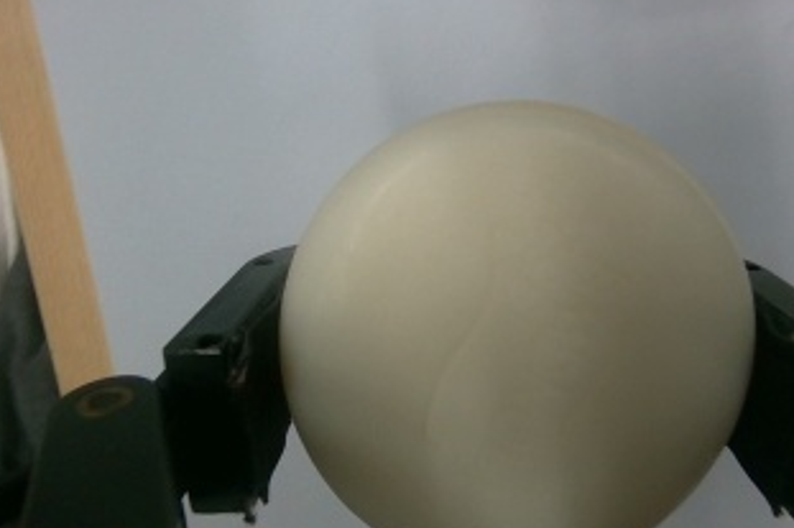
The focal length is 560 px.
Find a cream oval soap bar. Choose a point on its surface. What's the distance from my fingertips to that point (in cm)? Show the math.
Where the fingertips would meet: at (484, 289), depth ≈ 11.2 cm
Cream oval soap bar: at (519, 320), depth ≈ 6.5 cm
Ahead = object depth − fingertip depth = 6.5 − 11.2 = -4.7 cm
Right of the fingertips ≈ 0.0 cm
Down from the fingertips ≈ 0.1 cm
Distance = √(ahead² + right² + down²) = √((-4.7)² + 0.0² + 0.1²) = 4.7 cm
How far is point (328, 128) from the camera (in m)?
0.17
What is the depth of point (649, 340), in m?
0.07
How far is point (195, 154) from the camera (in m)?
0.17
